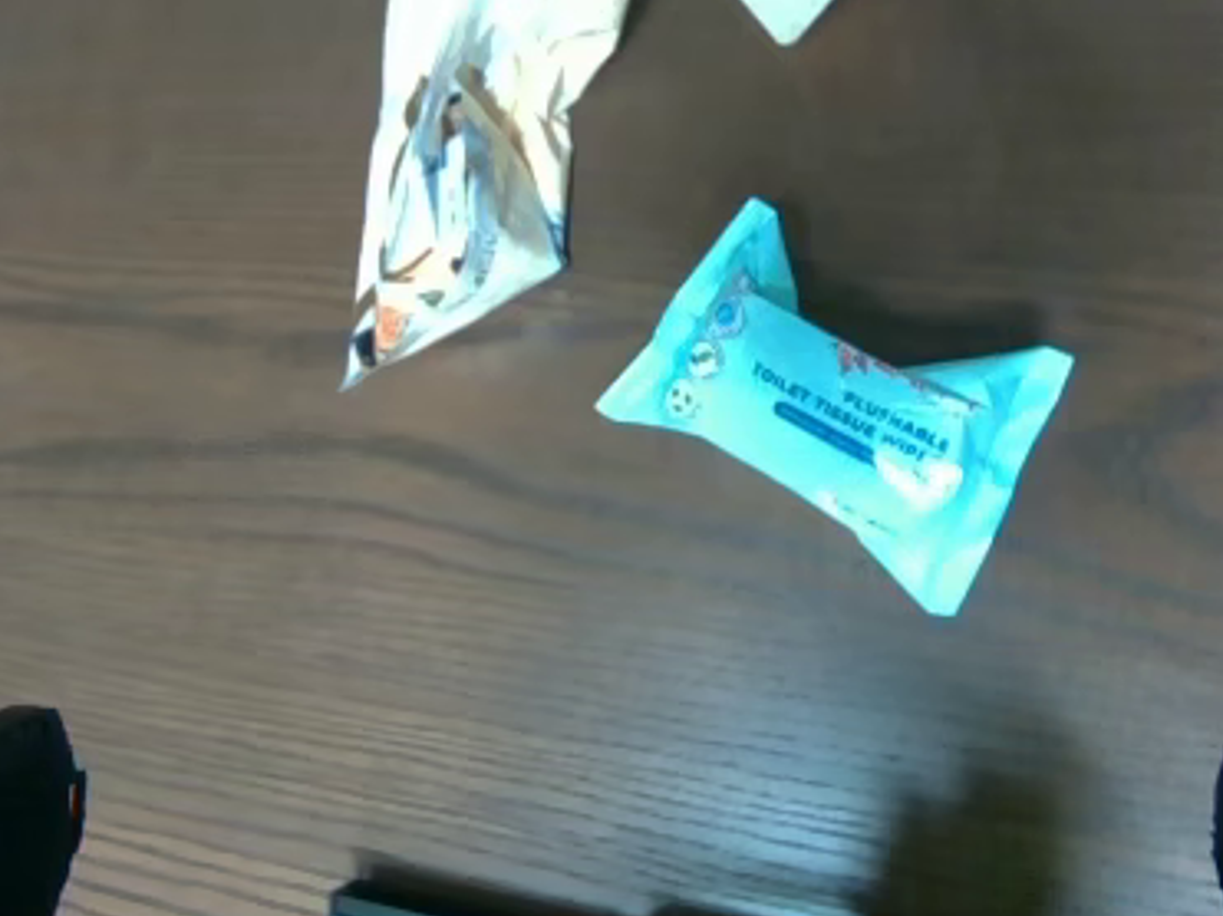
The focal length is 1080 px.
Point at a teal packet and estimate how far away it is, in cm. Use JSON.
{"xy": [898, 443], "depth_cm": 30.8}
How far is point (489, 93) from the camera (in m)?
0.38
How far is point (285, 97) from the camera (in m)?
0.45
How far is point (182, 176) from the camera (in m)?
0.46
